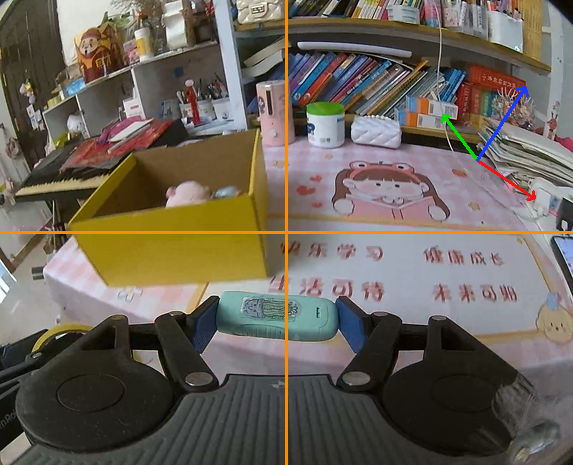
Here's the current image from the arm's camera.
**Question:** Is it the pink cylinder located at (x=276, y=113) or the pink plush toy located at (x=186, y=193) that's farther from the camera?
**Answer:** pink cylinder

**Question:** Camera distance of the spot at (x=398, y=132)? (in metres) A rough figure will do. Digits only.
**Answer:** 0.55

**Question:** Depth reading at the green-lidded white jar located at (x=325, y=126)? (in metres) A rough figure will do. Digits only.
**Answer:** 0.57

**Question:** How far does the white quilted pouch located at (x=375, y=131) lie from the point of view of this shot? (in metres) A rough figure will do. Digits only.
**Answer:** 0.57

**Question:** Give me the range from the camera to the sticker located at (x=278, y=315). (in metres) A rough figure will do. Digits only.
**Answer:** 0.12

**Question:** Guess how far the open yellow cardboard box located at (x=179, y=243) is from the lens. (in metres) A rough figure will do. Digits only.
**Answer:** 0.28

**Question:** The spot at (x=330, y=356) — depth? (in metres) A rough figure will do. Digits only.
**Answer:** 0.24

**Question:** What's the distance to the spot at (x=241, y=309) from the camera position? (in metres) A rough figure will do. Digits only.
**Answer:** 0.12

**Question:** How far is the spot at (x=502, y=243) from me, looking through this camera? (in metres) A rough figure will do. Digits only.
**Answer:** 0.32

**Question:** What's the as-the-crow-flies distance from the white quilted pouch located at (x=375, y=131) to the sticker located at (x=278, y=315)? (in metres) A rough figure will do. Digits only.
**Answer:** 0.58

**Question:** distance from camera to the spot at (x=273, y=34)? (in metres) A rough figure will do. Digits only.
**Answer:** 0.62

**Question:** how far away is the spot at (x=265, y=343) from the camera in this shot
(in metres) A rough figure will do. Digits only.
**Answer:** 0.26

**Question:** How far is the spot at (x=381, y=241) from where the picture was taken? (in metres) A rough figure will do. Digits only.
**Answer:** 0.35

